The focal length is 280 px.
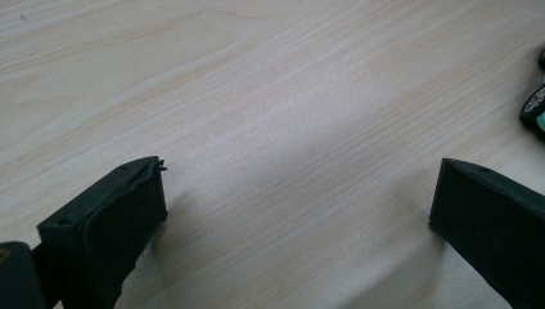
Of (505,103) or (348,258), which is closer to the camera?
(348,258)

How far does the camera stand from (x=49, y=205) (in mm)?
103

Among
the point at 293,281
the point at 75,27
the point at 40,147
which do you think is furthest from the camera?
the point at 75,27

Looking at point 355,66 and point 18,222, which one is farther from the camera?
point 355,66

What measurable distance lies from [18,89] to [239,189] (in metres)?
0.113

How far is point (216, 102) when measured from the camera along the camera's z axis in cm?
12.1

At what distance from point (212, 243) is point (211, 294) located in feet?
0.052

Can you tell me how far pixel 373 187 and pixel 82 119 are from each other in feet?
0.404

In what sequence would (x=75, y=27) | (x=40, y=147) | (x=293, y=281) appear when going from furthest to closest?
(x=75, y=27)
(x=40, y=147)
(x=293, y=281)

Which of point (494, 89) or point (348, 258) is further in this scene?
point (494, 89)

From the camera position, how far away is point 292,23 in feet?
0.464

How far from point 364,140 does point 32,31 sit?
0.171 metres

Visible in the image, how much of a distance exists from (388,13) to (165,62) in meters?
0.116

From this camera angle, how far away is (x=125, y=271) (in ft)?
0.224

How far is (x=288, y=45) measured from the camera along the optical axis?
0.443ft

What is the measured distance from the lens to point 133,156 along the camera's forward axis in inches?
4.38

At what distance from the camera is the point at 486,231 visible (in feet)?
0.226

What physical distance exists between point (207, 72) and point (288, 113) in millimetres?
43

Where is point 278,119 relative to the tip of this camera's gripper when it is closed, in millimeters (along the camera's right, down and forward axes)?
(-7, -22, 4)

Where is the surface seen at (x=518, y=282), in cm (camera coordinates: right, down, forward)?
(5.5, 2.9, 6.2)

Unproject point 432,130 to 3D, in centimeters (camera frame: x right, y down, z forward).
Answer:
(6.6, -1.0, 11.5)

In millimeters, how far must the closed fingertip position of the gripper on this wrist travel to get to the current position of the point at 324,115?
28

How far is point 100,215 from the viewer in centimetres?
6.0

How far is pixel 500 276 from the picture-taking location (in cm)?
6.6

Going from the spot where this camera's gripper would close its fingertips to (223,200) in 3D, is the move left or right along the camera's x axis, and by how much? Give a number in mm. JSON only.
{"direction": "left", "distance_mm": 28}

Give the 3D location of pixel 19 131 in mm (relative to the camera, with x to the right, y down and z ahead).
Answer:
(-106, -10, 116)

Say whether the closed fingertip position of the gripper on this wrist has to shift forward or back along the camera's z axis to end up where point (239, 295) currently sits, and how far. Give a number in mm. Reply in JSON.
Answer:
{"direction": "back", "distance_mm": 24}
